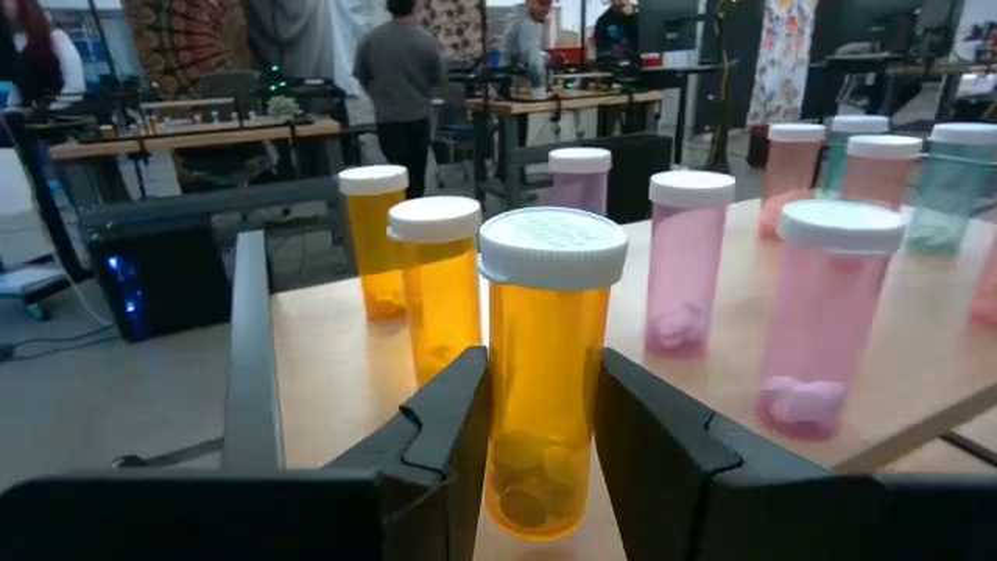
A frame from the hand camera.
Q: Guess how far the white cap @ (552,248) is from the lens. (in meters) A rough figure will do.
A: 0.08 m
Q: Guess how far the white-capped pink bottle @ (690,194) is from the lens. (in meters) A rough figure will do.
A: 0.15 m
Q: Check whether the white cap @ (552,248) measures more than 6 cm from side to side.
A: no
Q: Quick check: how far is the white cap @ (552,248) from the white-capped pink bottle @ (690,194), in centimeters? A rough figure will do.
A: 8 cm
